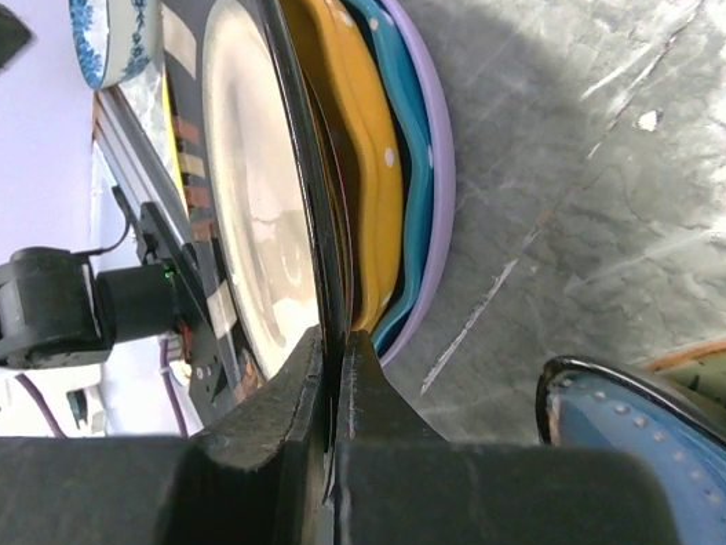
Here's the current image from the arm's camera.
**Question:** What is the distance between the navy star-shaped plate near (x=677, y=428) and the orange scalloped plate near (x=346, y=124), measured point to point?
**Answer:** They're about 12.3 centimetres apart.

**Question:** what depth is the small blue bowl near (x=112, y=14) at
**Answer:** The depth is 36.6 centimetres.

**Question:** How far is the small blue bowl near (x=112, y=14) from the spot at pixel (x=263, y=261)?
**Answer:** About 24.6 centimetres.

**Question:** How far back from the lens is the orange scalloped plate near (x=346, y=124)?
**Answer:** It's roughly 17.3 centimetres from the lens.

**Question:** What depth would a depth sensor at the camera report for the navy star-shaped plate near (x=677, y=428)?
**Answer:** That's 9.6 centimetres.

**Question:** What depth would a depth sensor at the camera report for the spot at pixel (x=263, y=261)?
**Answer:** I'd estimate 24.5 centimetres.

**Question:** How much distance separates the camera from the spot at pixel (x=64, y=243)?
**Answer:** I'd estimate 73.9 centimetres.

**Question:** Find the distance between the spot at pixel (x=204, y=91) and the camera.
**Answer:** That's 23.8 centimetres.

